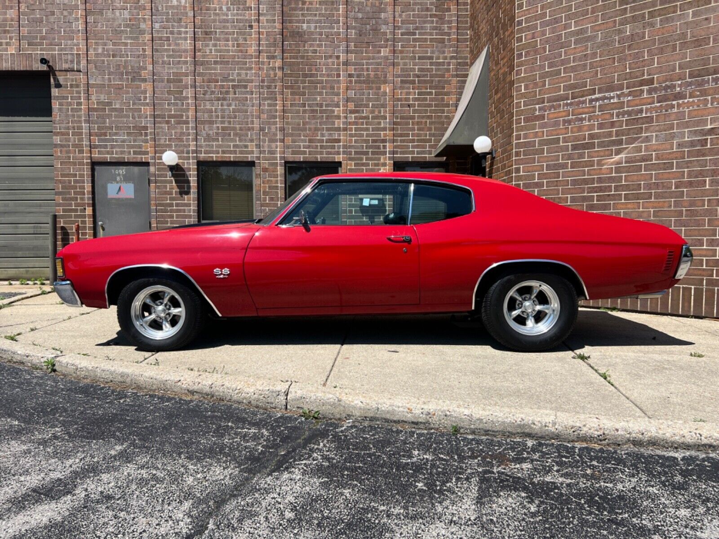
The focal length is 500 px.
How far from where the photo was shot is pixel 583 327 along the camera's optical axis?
18.2ft

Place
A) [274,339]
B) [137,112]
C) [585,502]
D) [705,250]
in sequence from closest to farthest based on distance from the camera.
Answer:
[585,502], [274,339], [705,250], [137,112]

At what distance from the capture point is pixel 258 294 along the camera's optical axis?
4.41m

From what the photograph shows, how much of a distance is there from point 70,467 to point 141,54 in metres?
9.74

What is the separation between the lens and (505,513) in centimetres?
215

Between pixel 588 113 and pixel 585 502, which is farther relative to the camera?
pixel 588 113

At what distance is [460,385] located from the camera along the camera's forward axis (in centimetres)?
352

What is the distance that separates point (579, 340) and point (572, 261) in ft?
3.50

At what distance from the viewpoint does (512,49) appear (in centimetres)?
762

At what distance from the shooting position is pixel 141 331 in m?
4.49

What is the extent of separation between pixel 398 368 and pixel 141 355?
2.26m

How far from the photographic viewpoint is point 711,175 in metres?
6.08

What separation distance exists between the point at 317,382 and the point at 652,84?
19.4 feet

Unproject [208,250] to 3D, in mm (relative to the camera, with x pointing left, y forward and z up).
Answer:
(1331, 4363, 164)

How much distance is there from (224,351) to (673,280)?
13.3 ft

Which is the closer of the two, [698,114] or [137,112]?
[698,114]

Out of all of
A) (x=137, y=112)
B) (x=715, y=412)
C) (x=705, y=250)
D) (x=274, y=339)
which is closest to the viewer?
(x=715, y=412)

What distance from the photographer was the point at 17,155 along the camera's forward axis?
415 inches

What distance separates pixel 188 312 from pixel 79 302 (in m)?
1.00

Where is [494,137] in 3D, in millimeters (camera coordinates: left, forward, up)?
(-2354, 8672, 2307)

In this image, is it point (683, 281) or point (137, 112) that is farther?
point (137, 112)

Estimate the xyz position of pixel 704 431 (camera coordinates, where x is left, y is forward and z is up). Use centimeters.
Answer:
(-194, 279, -91)

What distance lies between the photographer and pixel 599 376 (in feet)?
12.4
